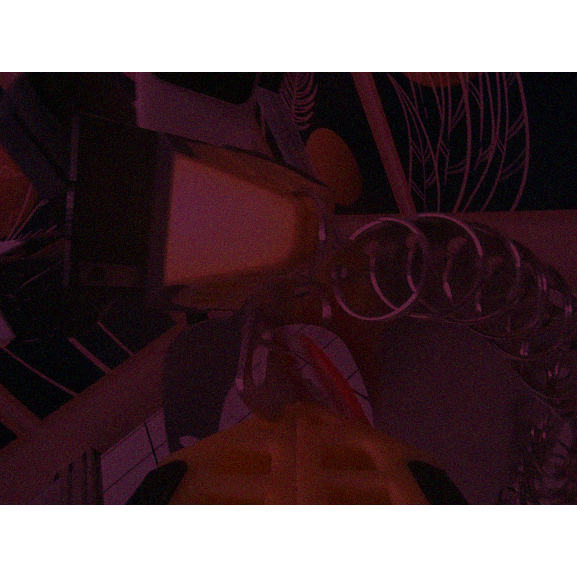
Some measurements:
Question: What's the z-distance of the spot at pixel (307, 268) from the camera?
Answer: The camera is 8.7 cm from the spot at pixel (307, 268).

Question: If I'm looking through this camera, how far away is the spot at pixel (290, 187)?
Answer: Somewhere near 9.1 cm.

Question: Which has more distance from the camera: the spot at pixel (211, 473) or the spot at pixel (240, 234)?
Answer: The spot at pixel (240, 234), by depth.

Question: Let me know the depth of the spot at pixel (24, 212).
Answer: Maybe 60.7 cm.

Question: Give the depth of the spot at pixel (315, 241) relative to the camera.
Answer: 8.4 cm.

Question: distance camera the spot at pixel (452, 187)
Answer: It's about 57.9 cm away.

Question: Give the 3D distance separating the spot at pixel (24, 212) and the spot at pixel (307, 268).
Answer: Around 70.7 cm.

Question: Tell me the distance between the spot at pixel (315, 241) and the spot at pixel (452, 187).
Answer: Close to 58.3 cm.

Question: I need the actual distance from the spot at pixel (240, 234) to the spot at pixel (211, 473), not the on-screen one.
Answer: ~5.1 cm

